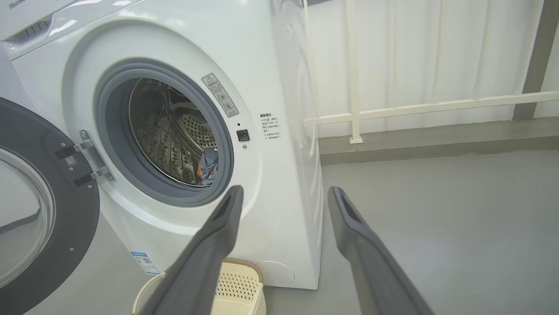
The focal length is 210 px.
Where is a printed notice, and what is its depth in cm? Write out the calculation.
Position in the image: (212, 83)
Edges: (207, 76), (234, 114)
Apparent size = √((234 - 207)² + (114 - 76)²) = 47 px
True size ≈ 7.9 cm
Depth = focal length × true size / apparent size = 210 × 7.9 / 47 = 35.3 cm
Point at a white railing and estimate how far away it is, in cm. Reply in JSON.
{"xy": [476, 102], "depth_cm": 94.5}
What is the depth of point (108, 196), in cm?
54.0
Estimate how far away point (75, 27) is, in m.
0.36
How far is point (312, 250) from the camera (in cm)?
48.2
